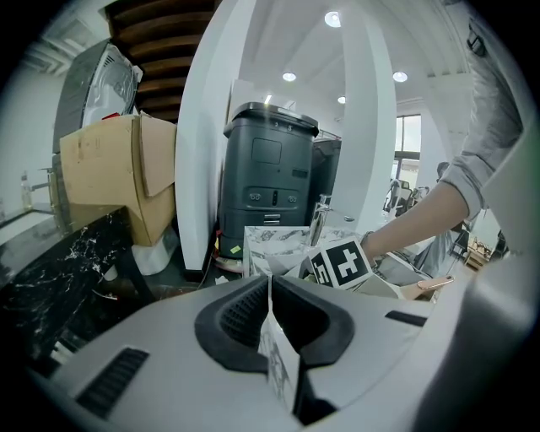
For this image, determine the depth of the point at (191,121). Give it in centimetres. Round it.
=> 44 cm
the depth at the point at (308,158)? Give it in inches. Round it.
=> 30 in
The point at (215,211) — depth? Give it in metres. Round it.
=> 1.25 m
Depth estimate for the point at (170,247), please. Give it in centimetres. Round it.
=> 86 cm
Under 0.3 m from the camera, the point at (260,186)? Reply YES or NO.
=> NO
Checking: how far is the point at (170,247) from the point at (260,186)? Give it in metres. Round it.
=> 0.88 m
